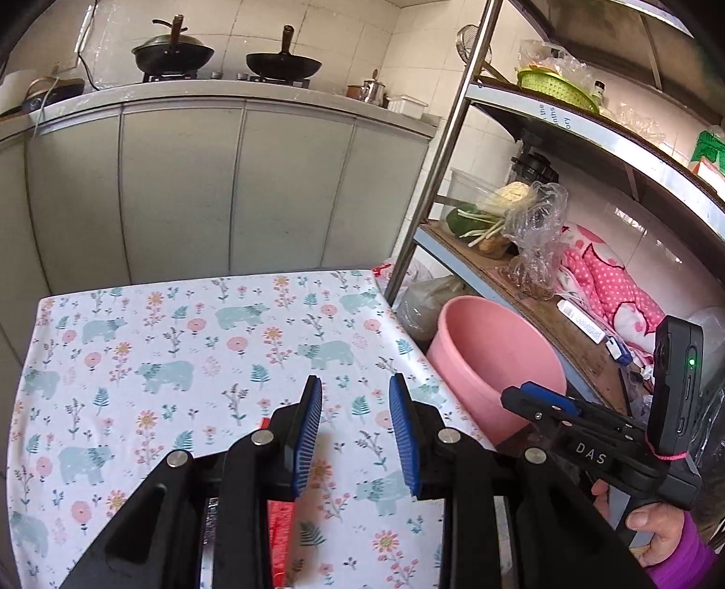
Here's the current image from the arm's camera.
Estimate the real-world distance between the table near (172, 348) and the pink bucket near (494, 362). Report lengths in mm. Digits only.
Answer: 511
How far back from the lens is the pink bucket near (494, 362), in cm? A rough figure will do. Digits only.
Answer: 49
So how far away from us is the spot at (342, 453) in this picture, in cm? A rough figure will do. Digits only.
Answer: 23
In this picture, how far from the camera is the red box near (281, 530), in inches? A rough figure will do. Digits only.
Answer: 5
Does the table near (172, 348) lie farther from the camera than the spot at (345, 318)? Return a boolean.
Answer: false
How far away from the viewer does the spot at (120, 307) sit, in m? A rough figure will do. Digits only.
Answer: 0.27
